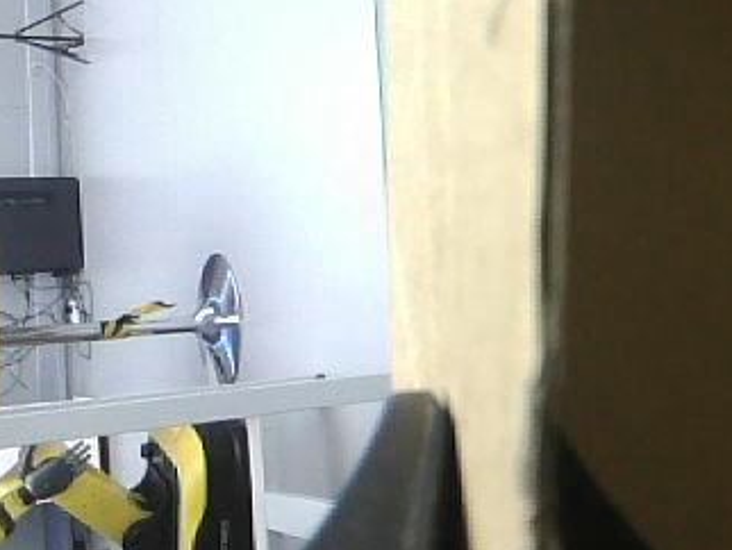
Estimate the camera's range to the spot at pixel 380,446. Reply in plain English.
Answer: Looking through the camera, the spot at pixel 380,446 is about 10 cm away.
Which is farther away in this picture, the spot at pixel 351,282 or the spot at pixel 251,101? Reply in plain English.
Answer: Seen from the camera, of the spot at pixel 351,282 and the spot at pixel 251,101 the further one is the spot at pixel 251,101.
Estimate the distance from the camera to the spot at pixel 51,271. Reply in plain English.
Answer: The depth of the spot at pixel 51,271 is 407 cm.
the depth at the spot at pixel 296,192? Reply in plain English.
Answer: The photo places the spot at pixel 296,192 at a depth of 252 cm.
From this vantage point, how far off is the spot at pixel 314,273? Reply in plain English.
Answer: The depth of the spot at pixel 314,273 is 246 cm.
